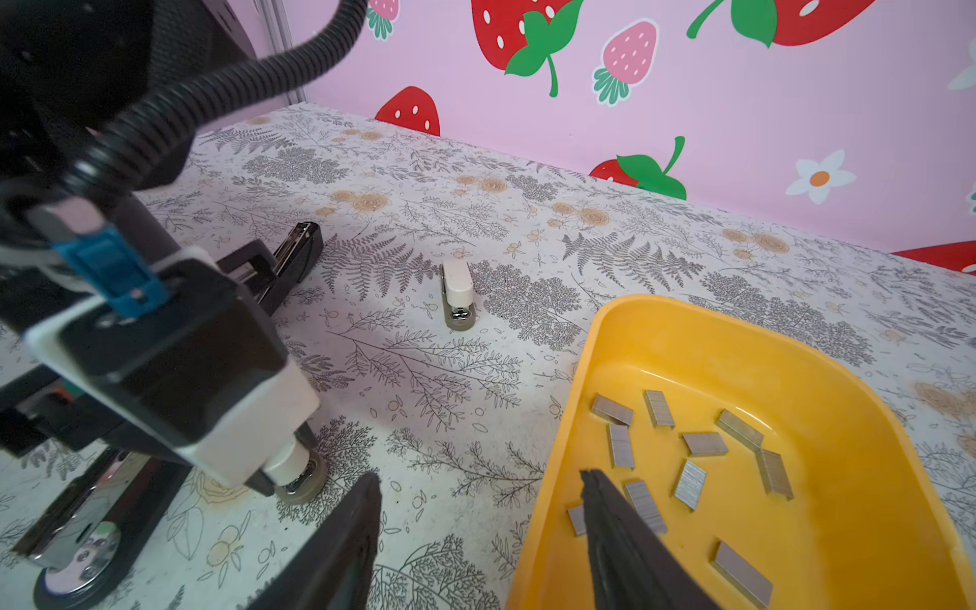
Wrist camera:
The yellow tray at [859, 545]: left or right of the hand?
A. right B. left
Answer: A
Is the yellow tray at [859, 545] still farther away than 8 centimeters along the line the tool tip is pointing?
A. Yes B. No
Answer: B
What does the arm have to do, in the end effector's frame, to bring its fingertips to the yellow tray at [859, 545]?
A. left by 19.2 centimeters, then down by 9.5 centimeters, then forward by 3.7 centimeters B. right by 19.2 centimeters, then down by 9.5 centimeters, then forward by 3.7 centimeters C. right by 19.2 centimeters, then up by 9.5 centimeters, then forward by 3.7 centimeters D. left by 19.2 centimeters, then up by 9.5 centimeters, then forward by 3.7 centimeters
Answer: B
